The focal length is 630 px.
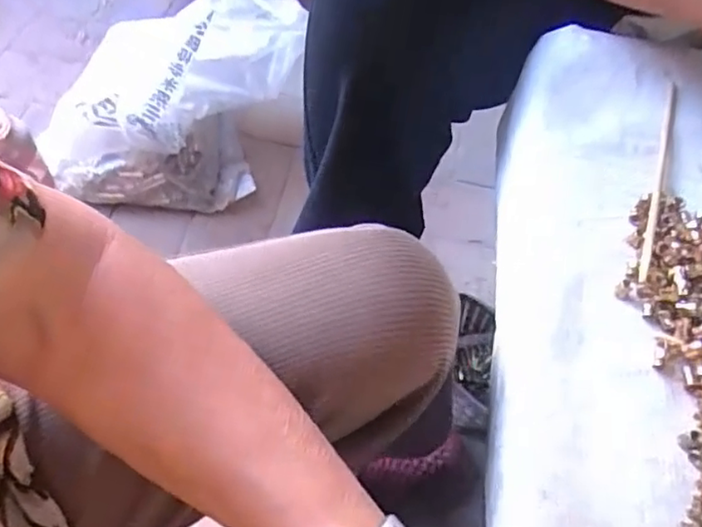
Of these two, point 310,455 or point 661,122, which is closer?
point 310,455

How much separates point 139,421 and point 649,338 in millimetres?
286

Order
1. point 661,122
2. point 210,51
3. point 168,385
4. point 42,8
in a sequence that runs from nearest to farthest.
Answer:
point 168,385 → point 661,122 → point 210,51 → point 42,8

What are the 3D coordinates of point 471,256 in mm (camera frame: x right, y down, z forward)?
(176, -13, 920)

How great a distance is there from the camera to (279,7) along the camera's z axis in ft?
2.757

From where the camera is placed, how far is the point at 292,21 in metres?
0.855

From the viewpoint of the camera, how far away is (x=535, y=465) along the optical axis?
33.6 cm

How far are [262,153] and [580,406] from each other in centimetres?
73.4

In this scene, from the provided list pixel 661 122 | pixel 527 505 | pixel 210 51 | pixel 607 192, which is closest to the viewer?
pixel 527 505

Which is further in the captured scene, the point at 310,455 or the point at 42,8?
the point at 42,8

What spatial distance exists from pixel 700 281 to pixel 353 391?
222mm

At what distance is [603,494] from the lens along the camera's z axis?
0.327 metres

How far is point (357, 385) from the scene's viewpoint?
1.135ft

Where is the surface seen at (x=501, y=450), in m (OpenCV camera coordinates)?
(0.080, 0.099, 0.346)

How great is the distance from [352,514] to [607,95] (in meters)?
0.383

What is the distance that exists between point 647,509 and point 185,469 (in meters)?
0.228

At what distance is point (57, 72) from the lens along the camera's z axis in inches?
42.92

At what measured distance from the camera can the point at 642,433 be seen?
346 millimetres

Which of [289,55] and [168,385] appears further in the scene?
[289,55]

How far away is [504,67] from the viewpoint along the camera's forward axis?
0.535 meters

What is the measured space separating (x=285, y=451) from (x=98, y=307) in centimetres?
9.6

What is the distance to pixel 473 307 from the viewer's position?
0.779 meters

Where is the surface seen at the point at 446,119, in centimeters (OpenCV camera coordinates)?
(8.8, -13.4, 57.1)
